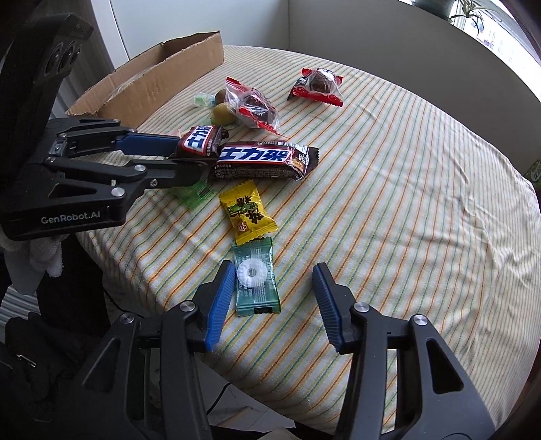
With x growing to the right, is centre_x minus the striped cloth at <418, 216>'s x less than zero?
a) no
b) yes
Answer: b)
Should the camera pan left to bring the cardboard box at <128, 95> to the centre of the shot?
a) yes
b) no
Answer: a)
